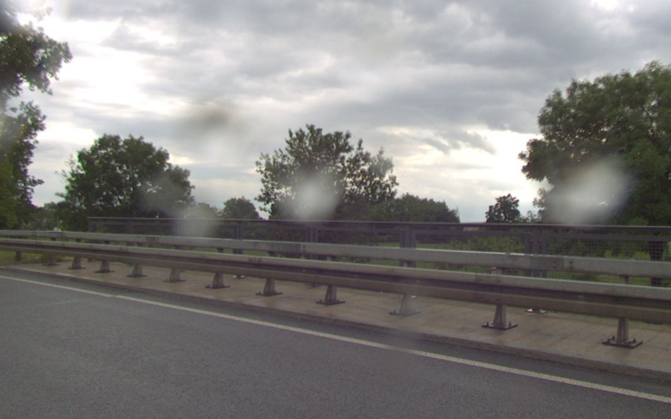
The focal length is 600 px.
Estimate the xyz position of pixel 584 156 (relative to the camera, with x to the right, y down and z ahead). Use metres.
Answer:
(10.65, -2.18, 25.45)

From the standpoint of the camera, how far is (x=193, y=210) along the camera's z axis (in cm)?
5625

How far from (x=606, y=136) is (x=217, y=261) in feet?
69.2

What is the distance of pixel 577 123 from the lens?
2725 centimetres

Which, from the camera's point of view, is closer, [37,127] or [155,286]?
[155,286]

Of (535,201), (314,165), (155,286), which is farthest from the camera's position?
(314,165)

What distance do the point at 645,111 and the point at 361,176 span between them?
1682 centimetres

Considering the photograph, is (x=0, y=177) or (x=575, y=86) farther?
(x=0, y=177)

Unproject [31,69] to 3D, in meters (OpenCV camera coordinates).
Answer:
(-24.97, -11.21, 50.46)

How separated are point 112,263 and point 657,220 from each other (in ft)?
58.3

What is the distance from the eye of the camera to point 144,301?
10.1 metres

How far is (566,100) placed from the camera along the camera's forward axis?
2951cm

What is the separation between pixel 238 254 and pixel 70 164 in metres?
56.2

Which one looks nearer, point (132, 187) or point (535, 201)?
point (535, 201)

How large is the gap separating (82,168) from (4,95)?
464 inches

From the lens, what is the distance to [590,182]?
23.3 m

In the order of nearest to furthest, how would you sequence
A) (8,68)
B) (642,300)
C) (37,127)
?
(642,300) → (8,68) → (37,127)

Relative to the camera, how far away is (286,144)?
38770 millimetres

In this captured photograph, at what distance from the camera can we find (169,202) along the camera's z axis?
2046 inches

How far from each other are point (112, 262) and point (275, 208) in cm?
2754

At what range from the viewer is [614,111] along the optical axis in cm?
2477

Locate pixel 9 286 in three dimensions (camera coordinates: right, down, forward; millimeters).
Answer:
(-6497, 1507, 12352)

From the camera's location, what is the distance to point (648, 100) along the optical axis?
75.5ft
